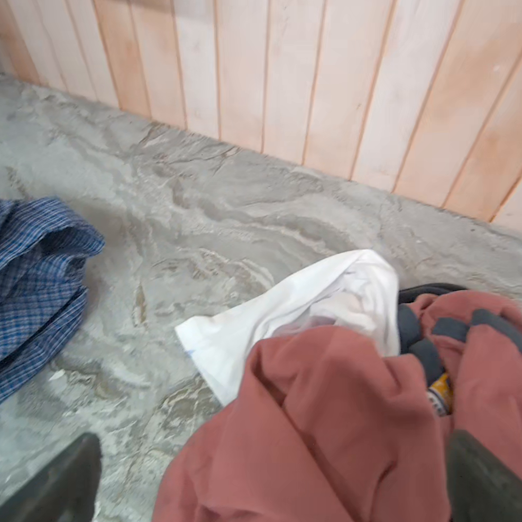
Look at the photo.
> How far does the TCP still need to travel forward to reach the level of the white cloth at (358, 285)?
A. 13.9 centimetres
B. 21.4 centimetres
B
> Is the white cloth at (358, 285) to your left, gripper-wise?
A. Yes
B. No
B
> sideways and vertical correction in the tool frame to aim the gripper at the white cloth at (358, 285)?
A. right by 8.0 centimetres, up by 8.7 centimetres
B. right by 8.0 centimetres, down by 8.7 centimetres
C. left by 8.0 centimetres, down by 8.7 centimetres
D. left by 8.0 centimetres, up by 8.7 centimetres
B
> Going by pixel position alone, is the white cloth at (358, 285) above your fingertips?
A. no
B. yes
B
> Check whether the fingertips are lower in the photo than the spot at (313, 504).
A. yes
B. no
B
